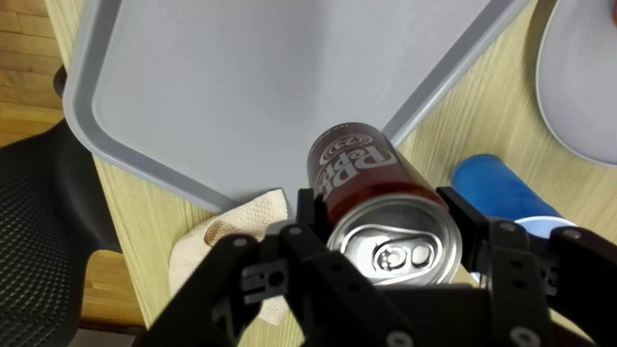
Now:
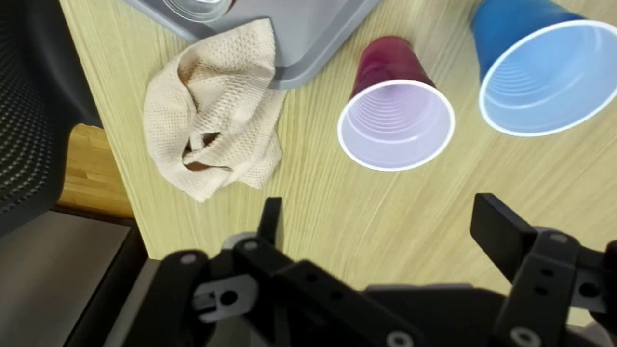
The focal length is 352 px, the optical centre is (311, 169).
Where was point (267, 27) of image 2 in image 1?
[280, 195]
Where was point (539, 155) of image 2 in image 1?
hidden
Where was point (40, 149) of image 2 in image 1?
[60, 285]
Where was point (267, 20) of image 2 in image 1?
[279, 190]
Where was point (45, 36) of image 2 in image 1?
[71, 179]
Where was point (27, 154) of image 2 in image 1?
[49, 294]
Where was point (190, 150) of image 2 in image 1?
hidden
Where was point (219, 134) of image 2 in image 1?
hidden
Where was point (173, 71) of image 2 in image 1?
[200, 237]
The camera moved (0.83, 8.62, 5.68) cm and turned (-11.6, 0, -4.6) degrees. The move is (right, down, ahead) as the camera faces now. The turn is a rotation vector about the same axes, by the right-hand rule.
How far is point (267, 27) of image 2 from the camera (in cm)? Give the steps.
In image 1: (280, 195)
Lens distortion: small
Corrected for the turn = (280, 195) rotated by (11.6, 0, 4.6) degrees = (281, 121)
Parallax in y = 121 - 27 = 94 px
Pixels from centre = 121 - 169 = -48 px
Depth = (focal length × move down - pixels from centre × move ahead) / parallax = (352 × 8.62 - (-48) × 5.68) / 94 = (3034.24 - (-272.64)) / 94 = 3306.88 / 94 = 35.2 cm
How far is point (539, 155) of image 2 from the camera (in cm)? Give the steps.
In image 1: hidden, so can't triangulate
Depth by eye ≈ 43.8 cm
